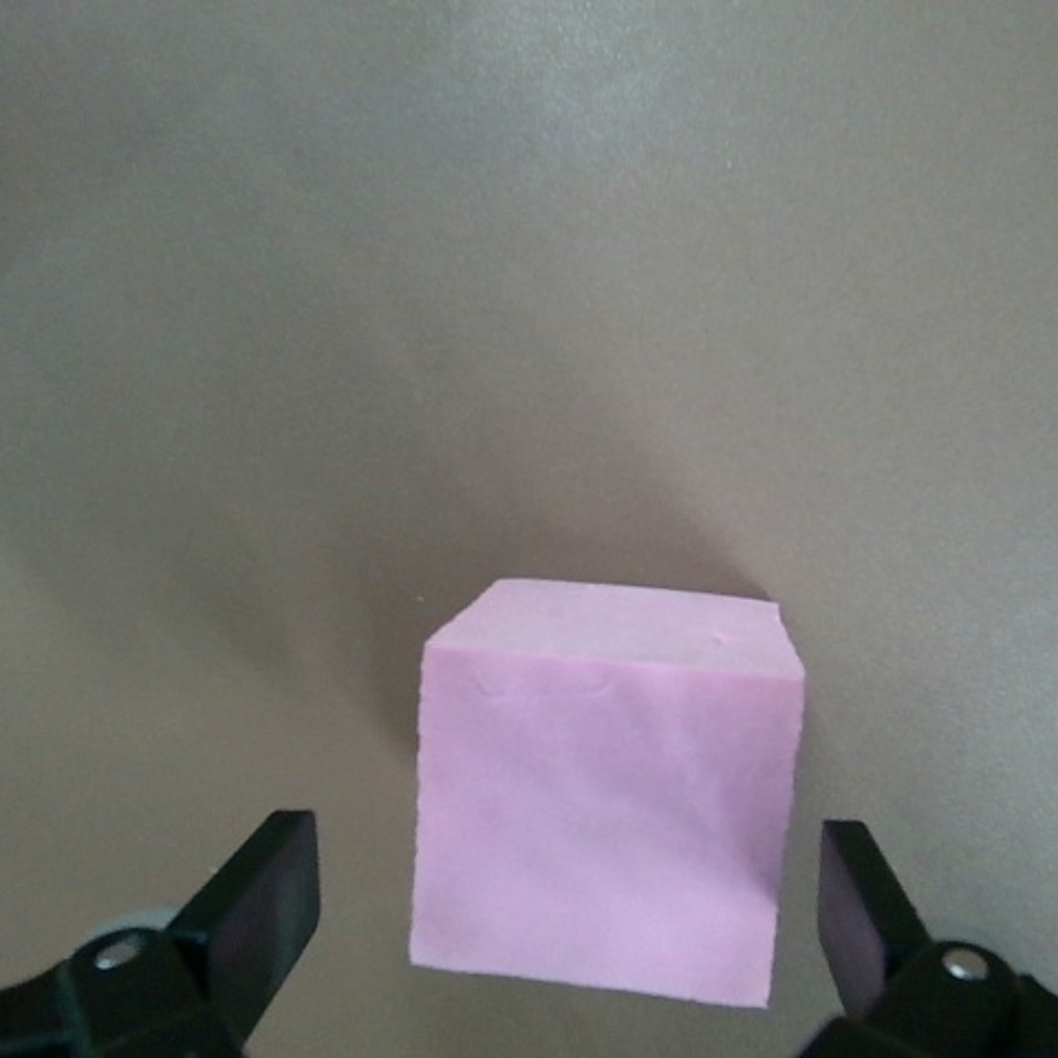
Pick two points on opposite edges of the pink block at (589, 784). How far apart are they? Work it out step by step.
Real span ≈ 6.1 cm
Endpoints: (419, 764), (789, 808)
Span in the image = √((789 - 419)² + (808 - 764)²) = 373 px
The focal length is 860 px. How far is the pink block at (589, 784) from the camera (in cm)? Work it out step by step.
Depth = focal length · real span / span in the image = 860 · 6.1 / 373 = 14.1 cm
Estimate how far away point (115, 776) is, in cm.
21.6
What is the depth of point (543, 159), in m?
0.18
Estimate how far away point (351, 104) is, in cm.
18.8
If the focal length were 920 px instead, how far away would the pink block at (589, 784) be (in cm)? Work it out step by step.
Depth = focal length · real span / span in the image = 920 · 6.1 / 373 = 15.0 cm
